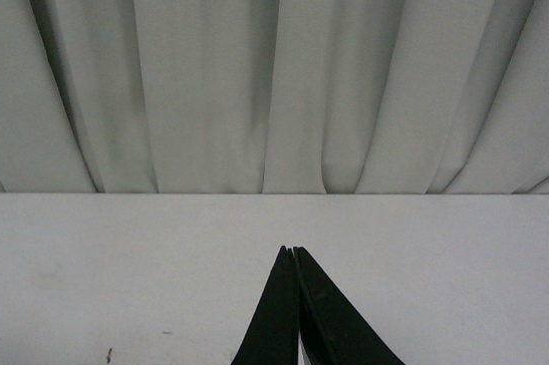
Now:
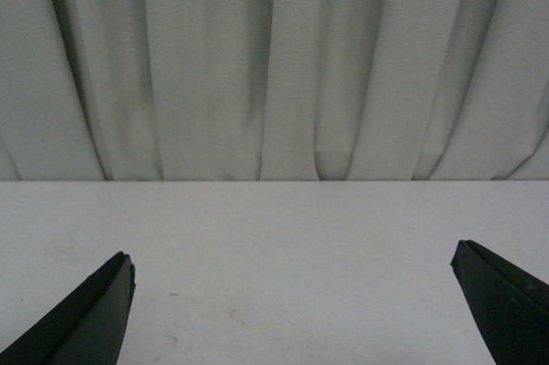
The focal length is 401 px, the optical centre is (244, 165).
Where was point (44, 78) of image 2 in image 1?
[23, 86]
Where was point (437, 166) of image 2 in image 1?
[454, 180]
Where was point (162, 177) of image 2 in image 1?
[156, 190]
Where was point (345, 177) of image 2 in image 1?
[355, 191]
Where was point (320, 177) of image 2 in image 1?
[328, 191]
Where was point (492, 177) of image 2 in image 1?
[513, 191]
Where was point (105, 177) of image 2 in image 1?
[96, 189]
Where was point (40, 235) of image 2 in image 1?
[23, 257]
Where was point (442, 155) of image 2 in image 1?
[461, 169]
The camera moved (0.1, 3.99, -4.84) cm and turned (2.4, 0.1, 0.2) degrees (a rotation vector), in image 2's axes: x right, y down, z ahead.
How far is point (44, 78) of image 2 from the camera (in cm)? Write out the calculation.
Match in image 1: (23, 86)
Lens distortion: small
Without the rotation = (23, 86) rotated by (-2.4, -0.1, -0.2) degrees = (23, 104)
Disparity in y = 104 - 78 = 26 px
Pixels from centre = 104 - 165 = -61 px
Depth = (focal length * move down - pixels from centre * move ahead) / disparity = (401 * 3.99 - (-61) * (-4.84)) / 26 = (1599.99 - 295.24) / 26 = 1304.75 / 26 = 50.2 cm
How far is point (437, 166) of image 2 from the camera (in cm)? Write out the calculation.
Match in image 1: (454, 180)
Lens distortion: small
Without the rotation = (454, 180) rotated by (-2.4, -0.1, -0.2) degrees = (454, 196)
Disparity in y = 196 - 166 = 30 px
Pixels from centre = 196 - 165 = 31 px
Depth = (focal length * move down - pixels from centre * move ahead) / disparity = (401 * 3.99 - 31 * (-4.84)) / 30 = (1599.99 - (-150.04)) / 30 = 1750.03 / 30 = 58.3 cm
